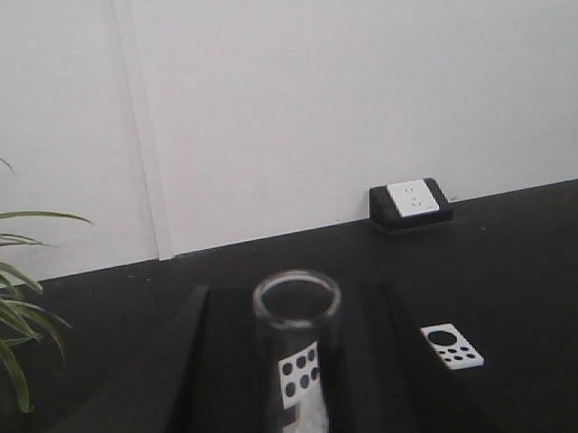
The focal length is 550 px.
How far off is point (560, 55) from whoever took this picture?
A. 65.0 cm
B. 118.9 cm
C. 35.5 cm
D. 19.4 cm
B.
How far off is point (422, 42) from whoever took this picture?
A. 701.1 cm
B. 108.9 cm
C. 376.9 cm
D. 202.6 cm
B.
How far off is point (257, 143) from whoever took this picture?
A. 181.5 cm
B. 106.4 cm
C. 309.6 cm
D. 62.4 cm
B.
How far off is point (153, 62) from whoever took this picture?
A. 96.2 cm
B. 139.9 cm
A.
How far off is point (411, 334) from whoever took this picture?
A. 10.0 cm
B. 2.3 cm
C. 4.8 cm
A.
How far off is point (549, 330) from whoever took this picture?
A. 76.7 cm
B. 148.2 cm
A.
